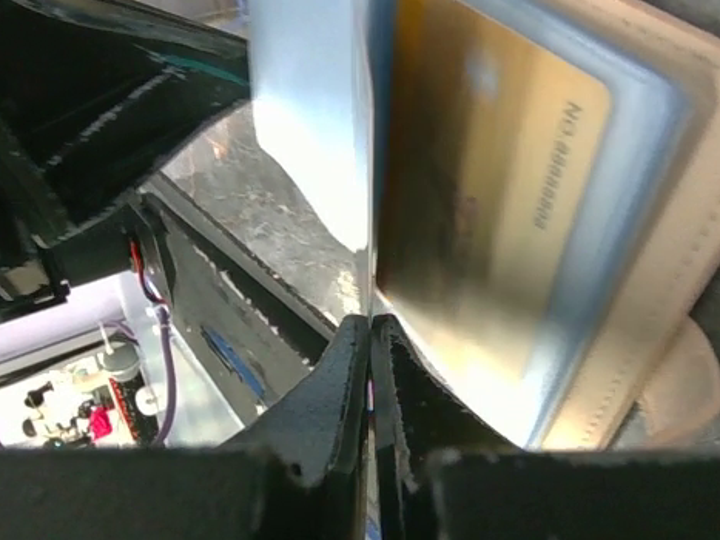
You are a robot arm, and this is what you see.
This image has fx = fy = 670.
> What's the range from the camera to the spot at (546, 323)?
13.0cm
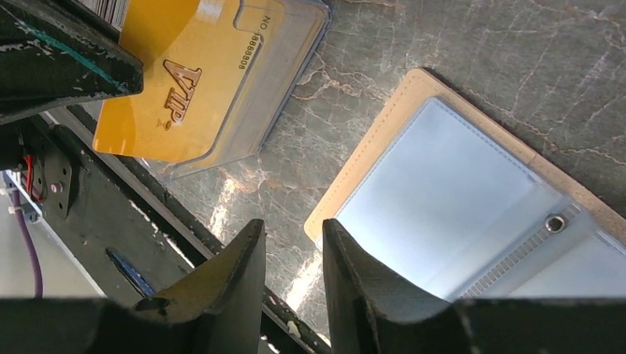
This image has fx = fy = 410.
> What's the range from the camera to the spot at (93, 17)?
13.3cm
